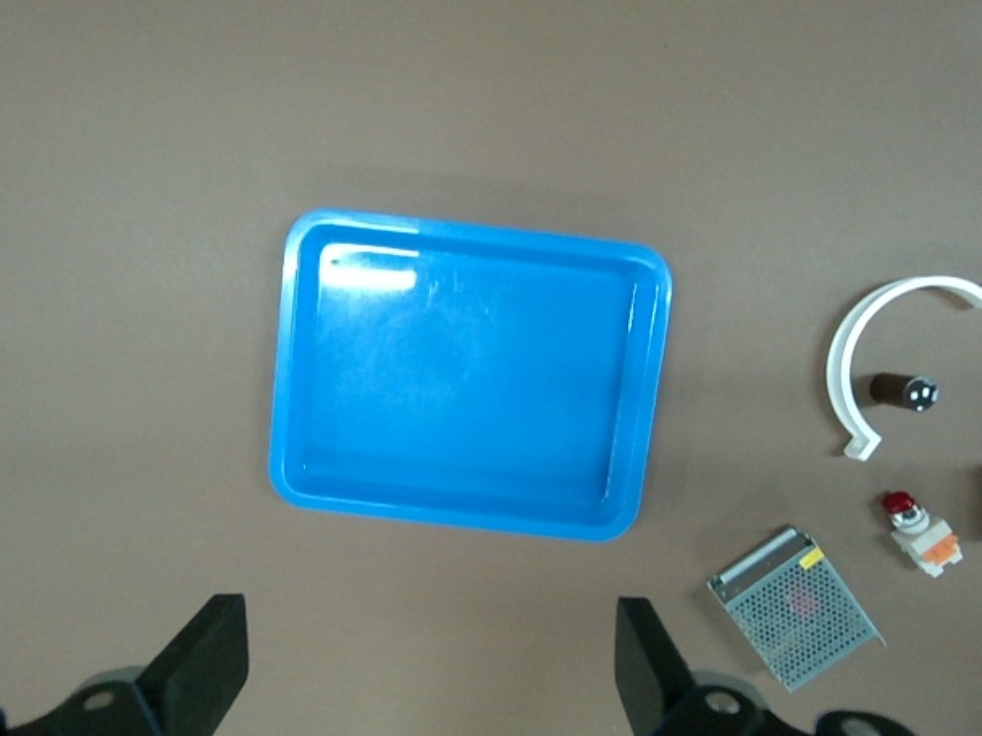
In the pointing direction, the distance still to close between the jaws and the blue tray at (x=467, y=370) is 41.3 centimeters.
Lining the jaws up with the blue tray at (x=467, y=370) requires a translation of 0.7 centimeters right and 4.8 centimeters up.
